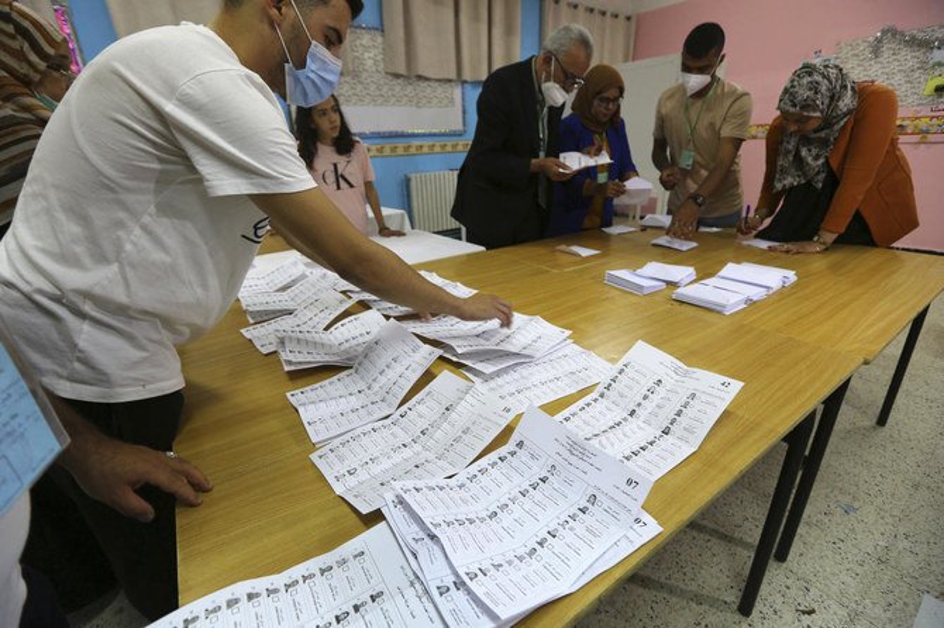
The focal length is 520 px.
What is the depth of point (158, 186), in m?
0.674
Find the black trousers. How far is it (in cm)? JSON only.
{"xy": [107, 524], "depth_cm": 86.8}
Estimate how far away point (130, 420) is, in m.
0.747
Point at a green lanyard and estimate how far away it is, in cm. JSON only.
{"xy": [699, 113], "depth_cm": 200.4}
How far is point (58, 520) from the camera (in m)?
1.093
